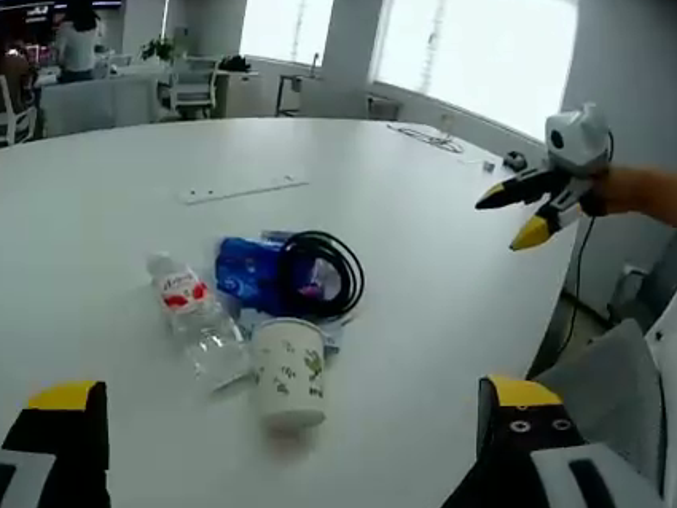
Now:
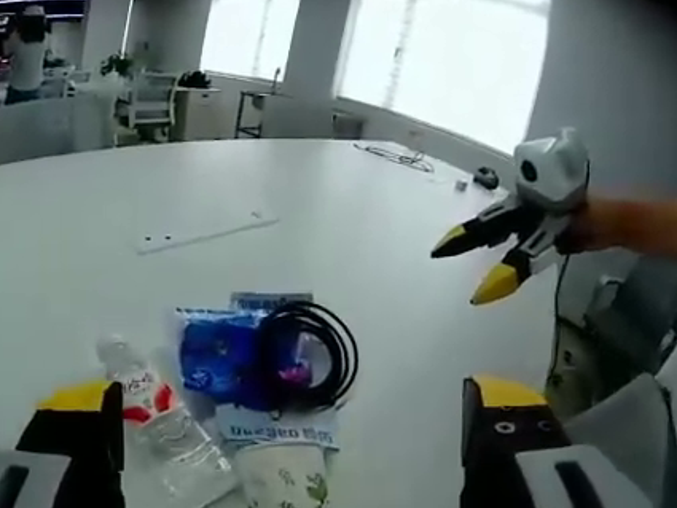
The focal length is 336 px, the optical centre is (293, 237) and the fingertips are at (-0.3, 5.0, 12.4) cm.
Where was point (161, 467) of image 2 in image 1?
[192, 348]
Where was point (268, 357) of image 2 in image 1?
[288, 276]
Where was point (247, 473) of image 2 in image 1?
[259, 345]
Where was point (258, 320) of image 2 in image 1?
[282, 246]
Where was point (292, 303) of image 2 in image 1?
[310, 232]
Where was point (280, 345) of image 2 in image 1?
[298, 268]
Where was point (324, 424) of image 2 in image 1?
[330, 331]
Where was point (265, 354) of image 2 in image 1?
[285, 273]
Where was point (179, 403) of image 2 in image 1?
[212, 295]
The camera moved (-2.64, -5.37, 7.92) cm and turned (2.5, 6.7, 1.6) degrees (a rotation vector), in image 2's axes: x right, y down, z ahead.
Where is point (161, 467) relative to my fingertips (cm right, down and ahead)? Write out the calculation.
In image 1: (192, 348)
Lens distortion: too large to triangulate
Depth by eye ≈ 18.9 cm
Right of the camera ≈ -9.6 cm
Down from the camera ≈ 16.8 cm
From the fingertips = (right, down, depth) - fingertips = (-9.6, 16.8, 18.9) - (-0.3, 5.0, 12.4) = (-9.3, 11.8, 6.5) cm
Is that point where the fingertips would close? no
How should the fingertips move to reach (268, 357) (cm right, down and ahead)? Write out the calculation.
In image 1: (288, 276)
Lens distortion: too large to triangulate
Depth by eye ≈ 29.8 cm
Right of the camera ≈ -2.3 cm
Down from the camera ≈ 11.2 cm
From the fingertips = (right, down, depth) - fingertips = (-2.3, 11.2, 29.8) - (-0.3, 5.0, 12.4) = (-2.0, 6.2, 17.4) cm
Is that point where the fingertips would close? no
